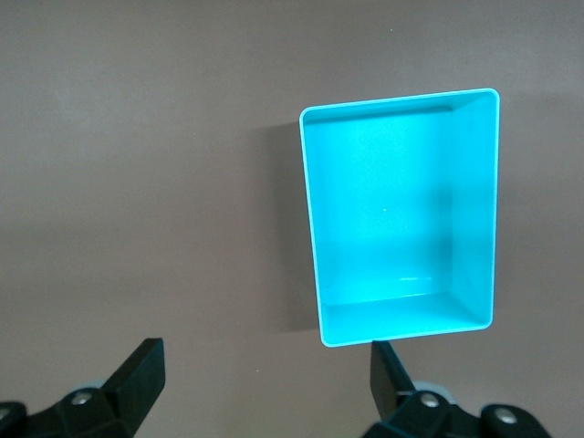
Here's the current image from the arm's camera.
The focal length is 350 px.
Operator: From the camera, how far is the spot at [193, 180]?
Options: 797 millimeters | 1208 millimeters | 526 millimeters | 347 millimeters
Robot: 526 millimeters
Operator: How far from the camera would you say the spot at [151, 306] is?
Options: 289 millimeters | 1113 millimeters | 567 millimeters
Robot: 567 millimeters
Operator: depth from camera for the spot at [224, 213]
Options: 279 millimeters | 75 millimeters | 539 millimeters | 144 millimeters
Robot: 539 millimeters
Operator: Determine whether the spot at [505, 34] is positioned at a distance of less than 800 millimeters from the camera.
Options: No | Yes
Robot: Yes
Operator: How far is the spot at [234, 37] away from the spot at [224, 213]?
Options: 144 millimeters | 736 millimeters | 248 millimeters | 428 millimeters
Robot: 248 millimeters
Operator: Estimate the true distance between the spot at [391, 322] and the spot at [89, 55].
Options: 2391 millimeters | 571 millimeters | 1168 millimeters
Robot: 571 millimeters
